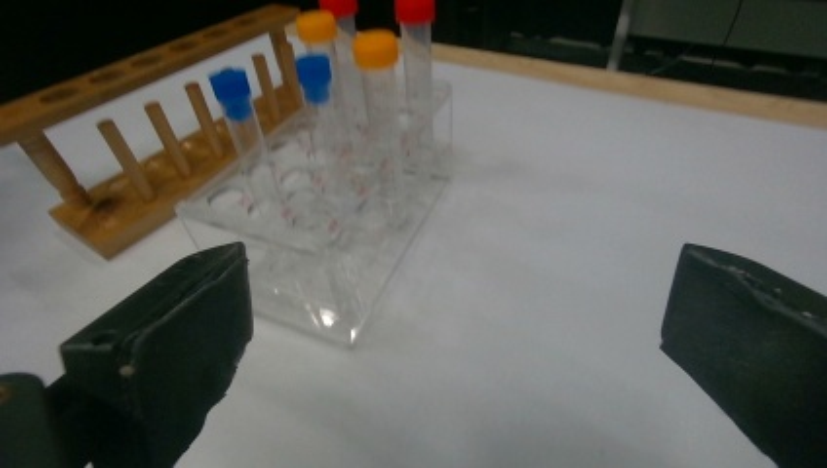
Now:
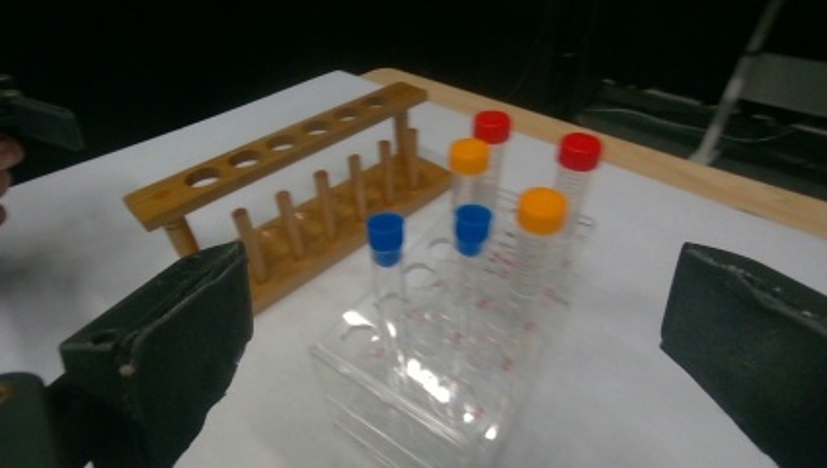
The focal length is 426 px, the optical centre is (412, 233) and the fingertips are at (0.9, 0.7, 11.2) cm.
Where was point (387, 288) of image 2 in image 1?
[247, 147]
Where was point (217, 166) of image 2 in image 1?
[76, 86]
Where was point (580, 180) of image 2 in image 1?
[416, 32]
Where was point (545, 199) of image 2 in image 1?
[374, 38]
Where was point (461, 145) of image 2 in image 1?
[308, 16]
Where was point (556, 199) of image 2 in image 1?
[385, 35]
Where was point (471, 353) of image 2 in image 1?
[332, 193]
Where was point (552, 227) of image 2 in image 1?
[386, 60]
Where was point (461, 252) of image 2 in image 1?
[307, 100]
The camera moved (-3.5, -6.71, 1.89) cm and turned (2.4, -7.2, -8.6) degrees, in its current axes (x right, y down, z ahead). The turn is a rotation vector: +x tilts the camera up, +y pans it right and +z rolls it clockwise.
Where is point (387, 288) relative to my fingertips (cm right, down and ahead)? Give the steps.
Match in image 1: (247, 147)
Lens distortion: small
With the camera's turn undone = (247, 147) rotated by (-2.4, 7.2, 8.6) degrees = (319, 150)
Disparity in y = 150 - 288 = -138 px
Pixels from centre = 150 - 233 = -83 px
Depth = (focal length * move down - pixels from centre * move ahead) / disparity = (426 * (-6.71) - (-83) * 1.89) / (-138) = (-2858.46 - (-156.87)) / (-138) = -2701.59 / (-138) = 19.6 cm
Right of the camera = (x - centre x) * depth / focal length = (387 - 412) * 19.6 / 426 = -1.2 cm
Down from the camera = (y - centre y) * depth / focal length = (288 - 233) * 19.6 / 426 = 2.5 cm
From the fingertips = (right, down, depth) - fingertips = (-1.2, 2.5, 19.6) - (0.9, 0.7, 11.2) = (-2.1, 1.8, 8.4) cm
Between the fingers? no
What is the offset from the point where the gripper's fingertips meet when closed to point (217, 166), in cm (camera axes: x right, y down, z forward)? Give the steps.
Match in image 1: (76, 86)
Lens distortion: small
With the camera's turn undone = (76, 86) rotated by (-2.4, 7.2, 8.6) degrees = (180, 76)
Disparity in y = 76 - 166 = -90 px
Pixels from centre = 76 - 233 = -157 px
Depth = (focal length * move down - pixels from centre * move ahead) / disparity = (426 * (-6.71) - (-157) * 1.89) / (-90) = (-2858.46 - (-296.73)) / (-90) = -2561.73 / (-90) = 28.5 cm
Right of the camera = (x - centre x) * depth / focal length = (217 - 412) * 28.5 / 426 = -13.0 cm
Down from the camera = (y - centre y) * depth / focal length = (166 - 233) * 28.5 / 426 = -4.5 cm
From the fingertips = (right, down, depth) - fingertips = (-13.0, -4.5, 28.5) - (0.9, 0.7, 11.2) = (-13.9, -5.2, 17.3) cm
Between the fingers? no
